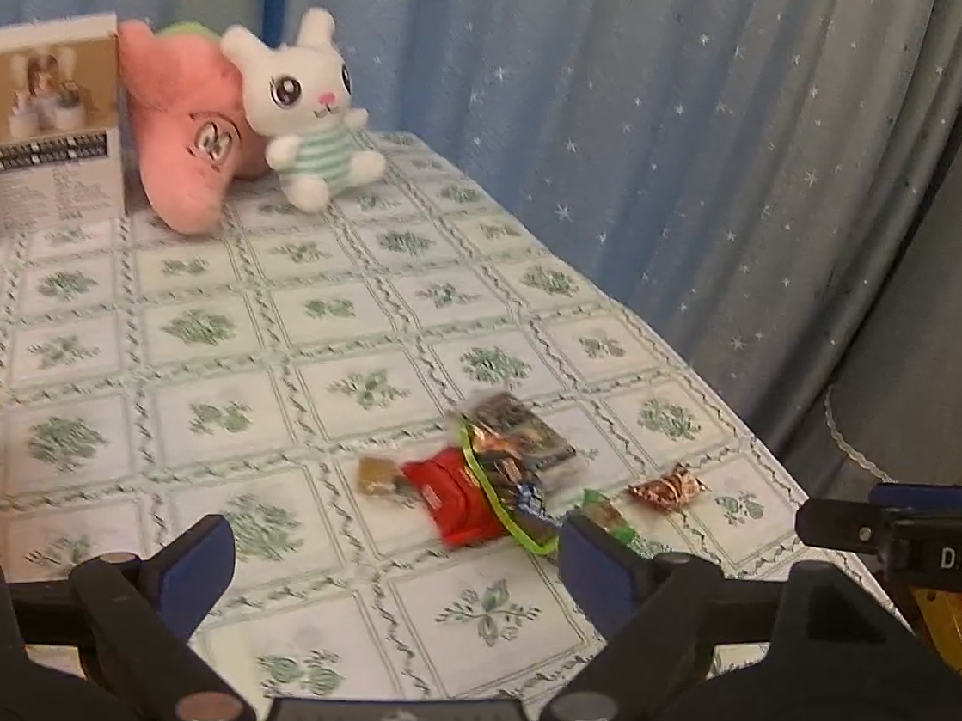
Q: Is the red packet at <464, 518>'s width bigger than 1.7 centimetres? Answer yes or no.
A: Yes.
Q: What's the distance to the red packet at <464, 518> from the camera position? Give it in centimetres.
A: 34.3 centimetres.
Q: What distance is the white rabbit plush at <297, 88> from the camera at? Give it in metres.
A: 0.541 metres.
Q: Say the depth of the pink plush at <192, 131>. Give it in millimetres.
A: 549 millimetres.
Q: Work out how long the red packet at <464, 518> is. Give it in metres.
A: 0.055 metres.
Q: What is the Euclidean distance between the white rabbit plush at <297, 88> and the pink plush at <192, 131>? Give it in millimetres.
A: 106 millimetres.
